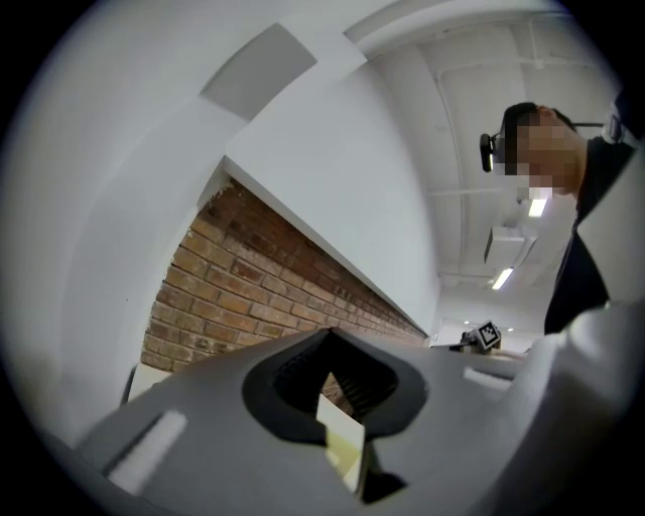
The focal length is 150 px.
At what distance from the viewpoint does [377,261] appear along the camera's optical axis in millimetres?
809

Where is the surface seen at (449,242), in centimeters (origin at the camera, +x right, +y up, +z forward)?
(238.6, 28.2, 238.9)

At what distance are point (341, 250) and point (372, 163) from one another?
1.723 ft

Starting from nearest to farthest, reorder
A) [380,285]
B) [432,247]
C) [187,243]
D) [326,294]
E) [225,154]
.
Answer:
1. [225,154]
2. [187,243]
3. [326,294]
4. [380,285]
5. [432,247]

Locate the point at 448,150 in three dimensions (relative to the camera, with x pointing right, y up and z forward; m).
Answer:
(1.372, 1.176, 1.175)

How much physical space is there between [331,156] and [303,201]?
0.233 meters

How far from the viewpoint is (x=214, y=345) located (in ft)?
1.347

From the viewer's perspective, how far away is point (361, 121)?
0.631 metres

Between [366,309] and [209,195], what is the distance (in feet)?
3.663

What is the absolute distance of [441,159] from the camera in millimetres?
1314

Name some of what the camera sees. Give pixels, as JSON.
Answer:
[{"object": "yellow folder", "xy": [343, 443]}]

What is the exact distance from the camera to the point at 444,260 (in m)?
2.899

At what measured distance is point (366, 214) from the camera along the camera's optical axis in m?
0.696

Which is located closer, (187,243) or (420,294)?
(187,243)

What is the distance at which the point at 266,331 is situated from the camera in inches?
21.69

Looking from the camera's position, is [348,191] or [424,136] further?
[424,136]

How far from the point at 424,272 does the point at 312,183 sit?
1.929 m

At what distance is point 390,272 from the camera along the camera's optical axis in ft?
3.121
